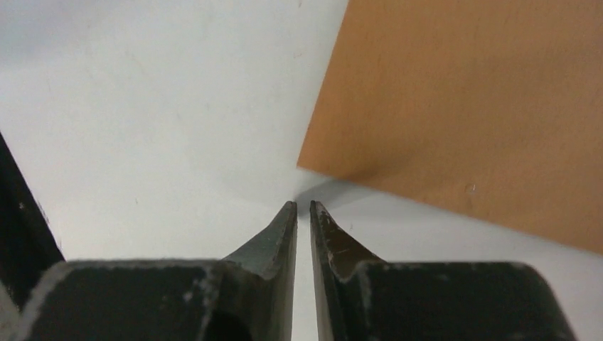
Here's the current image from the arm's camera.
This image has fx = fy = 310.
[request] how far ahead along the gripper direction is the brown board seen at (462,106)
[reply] The brown board seen at (462,106): 1.1 in.
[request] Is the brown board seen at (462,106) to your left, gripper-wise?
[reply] No.
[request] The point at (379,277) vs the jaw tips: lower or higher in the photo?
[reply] In the photo, the point at (379,277) appears lower than the jaw tips.
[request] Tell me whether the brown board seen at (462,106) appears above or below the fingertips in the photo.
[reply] The brown board seen at (462,106) appears above the fingertips in the photo.
